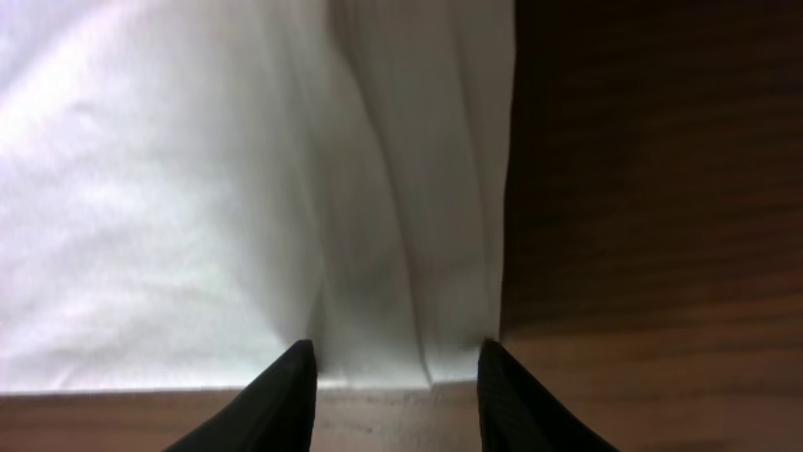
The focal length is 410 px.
Q: Determine how far the end effector tips are from the white garment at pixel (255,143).
A: The white garment is 6.2 cm away.
